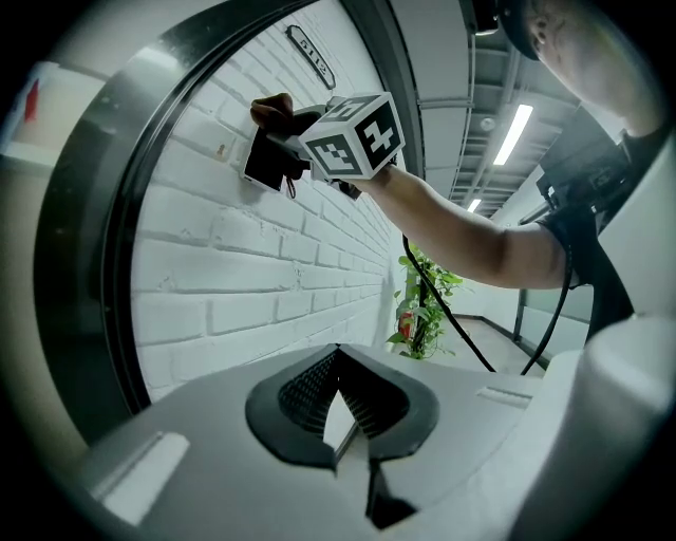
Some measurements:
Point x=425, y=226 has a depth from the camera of 20 cm.
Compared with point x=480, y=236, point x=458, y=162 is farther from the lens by 185 cm.
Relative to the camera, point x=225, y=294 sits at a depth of 21 cm.
